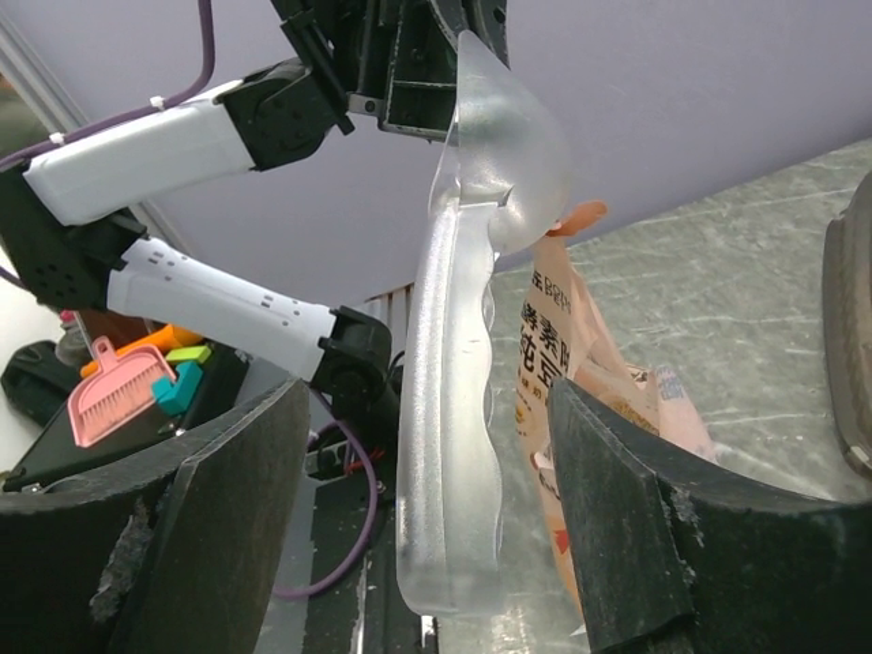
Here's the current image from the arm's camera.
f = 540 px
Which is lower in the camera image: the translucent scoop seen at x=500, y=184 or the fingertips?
the fingertips
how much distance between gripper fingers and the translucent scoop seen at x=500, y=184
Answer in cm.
about 6.7 cm
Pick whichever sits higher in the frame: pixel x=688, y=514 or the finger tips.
the finger tips
